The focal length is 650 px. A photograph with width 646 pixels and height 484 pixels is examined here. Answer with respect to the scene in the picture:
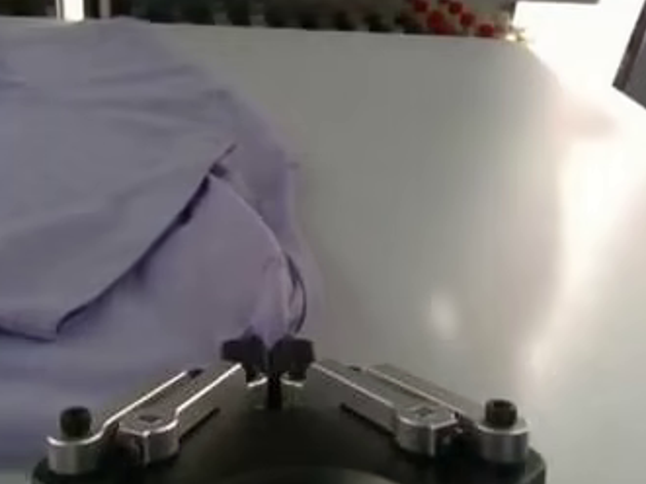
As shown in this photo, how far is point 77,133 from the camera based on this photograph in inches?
14.52

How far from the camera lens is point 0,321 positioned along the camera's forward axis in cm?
24.9

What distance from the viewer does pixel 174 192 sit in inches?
12.49

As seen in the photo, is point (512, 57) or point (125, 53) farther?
point (512, 57)

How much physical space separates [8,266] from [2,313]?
0.019 meters

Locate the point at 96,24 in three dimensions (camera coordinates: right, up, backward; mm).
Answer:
(-194, 186, -526)

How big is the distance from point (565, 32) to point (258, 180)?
161.2 centimetres

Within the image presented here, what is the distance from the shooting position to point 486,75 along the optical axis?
0.559 metres

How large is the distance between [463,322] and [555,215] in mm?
124

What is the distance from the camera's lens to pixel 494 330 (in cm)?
30.1

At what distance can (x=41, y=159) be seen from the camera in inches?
13.35

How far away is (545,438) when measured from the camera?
256 mm

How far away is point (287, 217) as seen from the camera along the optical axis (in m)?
0.330

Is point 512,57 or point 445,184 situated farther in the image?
point 512,57

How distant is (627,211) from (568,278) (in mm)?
93

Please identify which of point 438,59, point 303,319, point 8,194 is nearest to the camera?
point 303,319

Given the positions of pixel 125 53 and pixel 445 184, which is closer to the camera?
pixel 445 184

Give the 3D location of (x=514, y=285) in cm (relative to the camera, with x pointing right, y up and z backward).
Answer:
(9.2, -2.1, -32.9)

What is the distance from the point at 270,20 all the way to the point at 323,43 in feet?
2.412

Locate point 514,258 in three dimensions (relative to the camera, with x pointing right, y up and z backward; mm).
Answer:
(97, -8, -348)

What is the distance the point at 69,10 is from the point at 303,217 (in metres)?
0.747

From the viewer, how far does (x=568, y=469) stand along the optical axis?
0.808ft

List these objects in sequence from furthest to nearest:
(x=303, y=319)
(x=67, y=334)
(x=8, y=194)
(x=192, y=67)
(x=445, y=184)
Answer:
(x=192, y=67) > (x=445, y=184) > (x=8, y=194) > (x=303, y=319) > (x=67, y=334)
